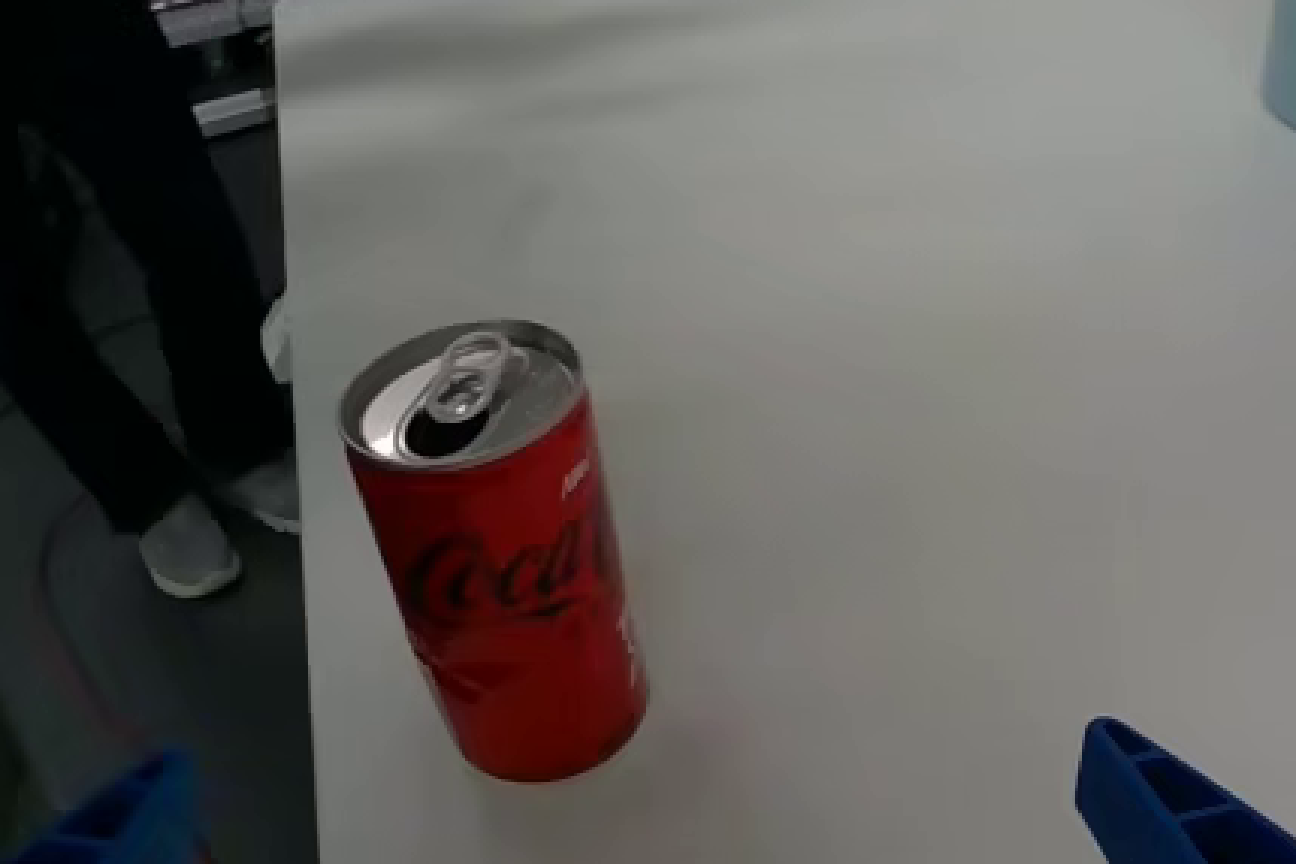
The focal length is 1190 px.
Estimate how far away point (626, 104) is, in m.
0.643
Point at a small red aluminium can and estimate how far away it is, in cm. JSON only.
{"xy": [481, 487], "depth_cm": 23.1}
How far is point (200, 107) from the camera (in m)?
3.133
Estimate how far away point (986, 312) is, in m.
0.429
